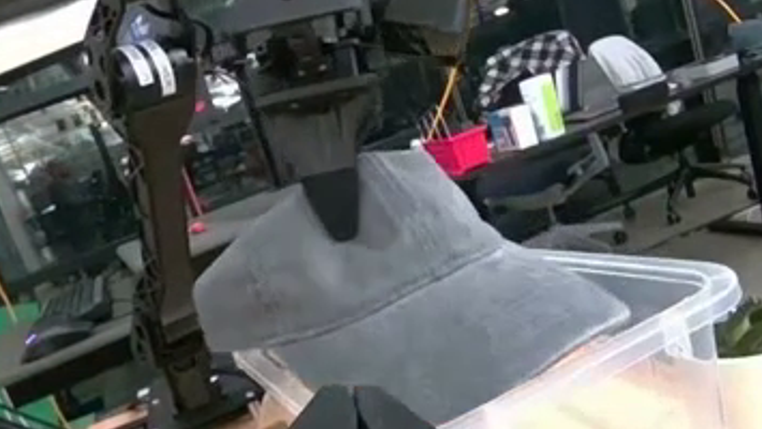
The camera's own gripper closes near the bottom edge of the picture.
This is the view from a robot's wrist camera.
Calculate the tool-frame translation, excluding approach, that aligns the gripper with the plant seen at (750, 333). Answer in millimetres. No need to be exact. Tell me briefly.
You'd move 254 mm right and 105 mm down.

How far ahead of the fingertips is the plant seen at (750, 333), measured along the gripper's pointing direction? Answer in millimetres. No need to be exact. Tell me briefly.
About 269 mm along the axis.

